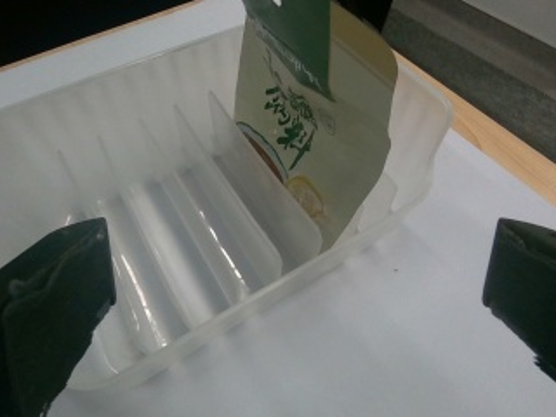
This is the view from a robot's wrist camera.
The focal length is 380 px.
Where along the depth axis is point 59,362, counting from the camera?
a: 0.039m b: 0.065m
b
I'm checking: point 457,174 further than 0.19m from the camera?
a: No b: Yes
b
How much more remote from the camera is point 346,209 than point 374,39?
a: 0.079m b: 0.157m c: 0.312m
a
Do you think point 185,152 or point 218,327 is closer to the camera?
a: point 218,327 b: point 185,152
a
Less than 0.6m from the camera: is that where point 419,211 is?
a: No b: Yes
b
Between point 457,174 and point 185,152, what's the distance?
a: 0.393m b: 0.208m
b
